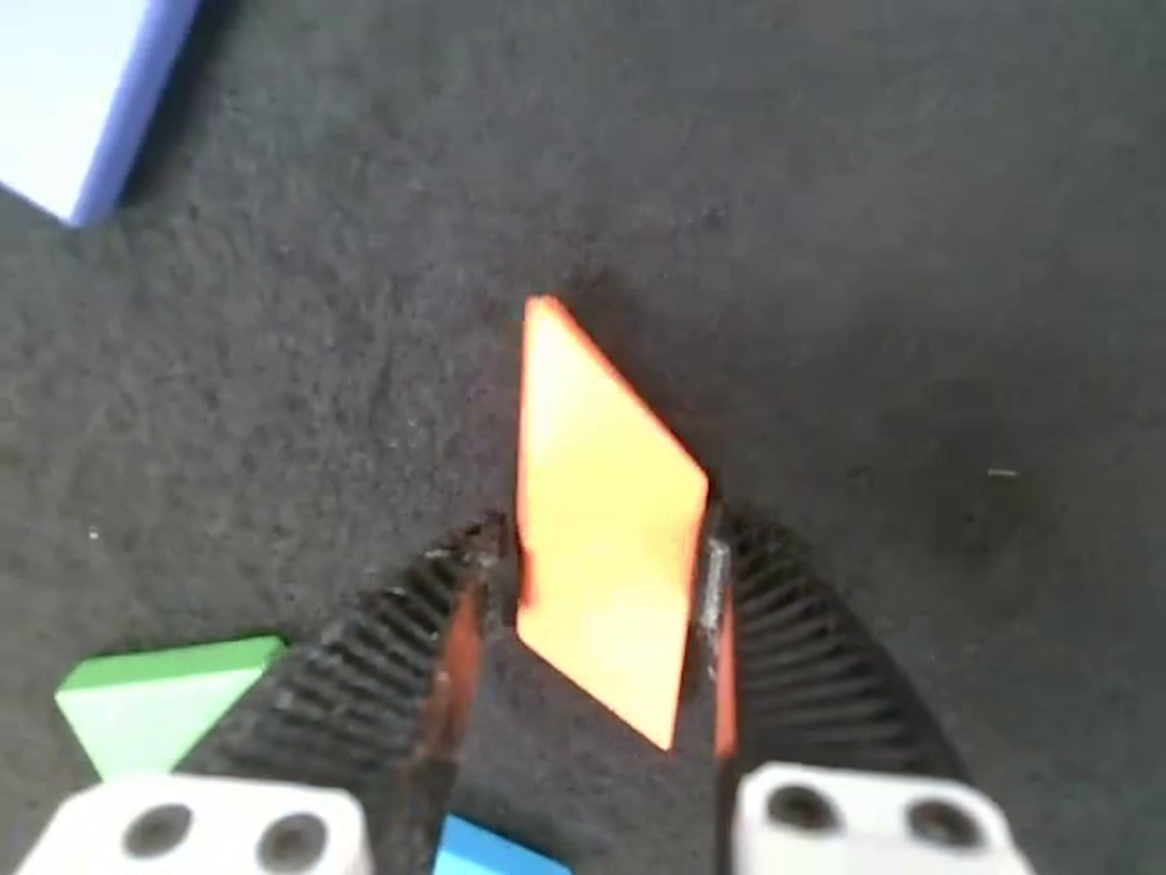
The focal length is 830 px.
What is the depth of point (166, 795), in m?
0.076
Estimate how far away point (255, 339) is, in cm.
11.4
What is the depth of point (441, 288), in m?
0.110
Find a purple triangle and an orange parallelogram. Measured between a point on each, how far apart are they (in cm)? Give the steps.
Purple triangle: pixel (82, 93), depth ≈ 9.3 cm
Orange parallelogram: pixel (605, 549), depth ≈ 12.1 cm
Difference across the image ≈ 8.1 cm
Depth difference = 12.1 - 9.3 = 2.8 cm
Total distance = √(difference across the image² + depth difference²) = √(8.1² + 2.8²) = 8.6 cm
